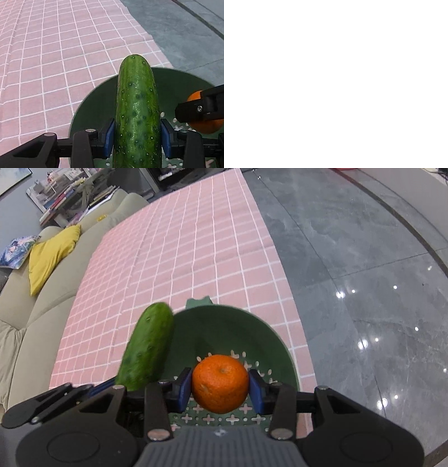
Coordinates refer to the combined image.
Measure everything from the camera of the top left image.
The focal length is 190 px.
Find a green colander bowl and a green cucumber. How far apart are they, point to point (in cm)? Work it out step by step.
Green colander bowl: pixel (93, 106), depth ≈ 21.2 cm
Green cucumber: pixel (136, 116), depth ≈ 12.4 cm
Difference in the image plane ≈ 5.2 cm
Depth difference = 21.2 − 12.4 = 8.8 cm
Total distance = √(difference in the image plane² + depth difference²) = √(5.2² + 8.8²) = 10.2 cm
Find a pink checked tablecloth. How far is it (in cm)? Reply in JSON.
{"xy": [37, 50], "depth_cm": 38.0}
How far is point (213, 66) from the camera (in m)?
1.01
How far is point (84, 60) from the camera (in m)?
0.36
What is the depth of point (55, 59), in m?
0.36
